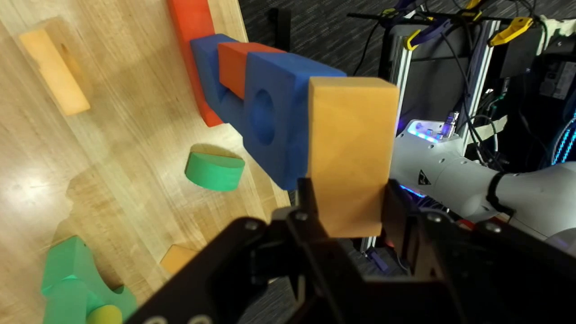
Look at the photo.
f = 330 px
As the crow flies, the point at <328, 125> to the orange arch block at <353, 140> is 1.4 centimeters.
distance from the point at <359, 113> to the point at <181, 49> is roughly 31.0 centimeters
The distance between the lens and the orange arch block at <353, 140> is 15.1 centimeters.
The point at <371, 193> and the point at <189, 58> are 29.7 centimeters apart.
